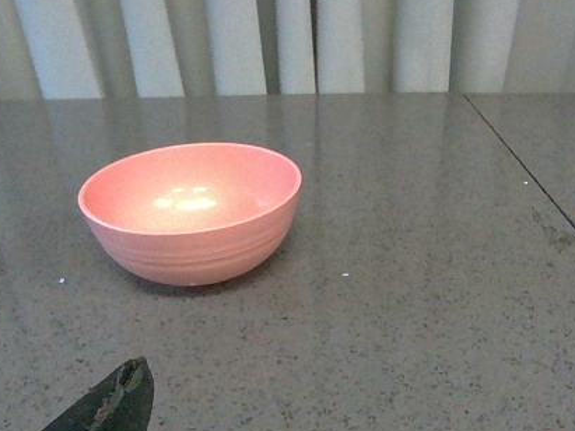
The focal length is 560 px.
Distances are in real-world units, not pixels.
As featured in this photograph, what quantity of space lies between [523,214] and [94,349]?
312mm

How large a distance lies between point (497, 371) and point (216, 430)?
0.452ft

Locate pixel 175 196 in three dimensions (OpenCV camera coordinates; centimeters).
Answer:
(-8.1, -1.3, 41.3)

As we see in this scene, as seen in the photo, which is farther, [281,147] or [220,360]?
[281,147]

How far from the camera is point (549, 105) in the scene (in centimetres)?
65.0

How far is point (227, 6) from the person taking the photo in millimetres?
689

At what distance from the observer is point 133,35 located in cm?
71.9

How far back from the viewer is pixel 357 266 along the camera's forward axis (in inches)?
14.07

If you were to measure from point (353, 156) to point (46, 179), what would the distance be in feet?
0.92

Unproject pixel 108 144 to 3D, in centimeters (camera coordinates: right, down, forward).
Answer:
(-18.4, -7.2, 58.9)

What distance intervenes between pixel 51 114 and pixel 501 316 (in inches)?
22.95

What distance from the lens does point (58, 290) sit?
347 millimetres

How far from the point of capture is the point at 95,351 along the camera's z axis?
294mm

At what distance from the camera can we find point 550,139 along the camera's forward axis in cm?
55.4

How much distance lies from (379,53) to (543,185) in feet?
1.11

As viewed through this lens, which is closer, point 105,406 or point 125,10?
point 105,406

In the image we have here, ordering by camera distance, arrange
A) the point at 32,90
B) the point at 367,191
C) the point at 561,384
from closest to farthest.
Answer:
the point at 561,384 → the point at 367,191 → the point at 32,90

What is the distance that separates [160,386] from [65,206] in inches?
9.41

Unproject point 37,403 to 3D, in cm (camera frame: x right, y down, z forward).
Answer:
(-11.7, 8.8, 26.1)

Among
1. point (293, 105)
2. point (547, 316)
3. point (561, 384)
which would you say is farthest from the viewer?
point (293, 105)

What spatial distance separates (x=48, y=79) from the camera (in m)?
0.75

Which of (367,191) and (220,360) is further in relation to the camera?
(367,191)

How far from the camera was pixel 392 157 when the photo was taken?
0.53 metres
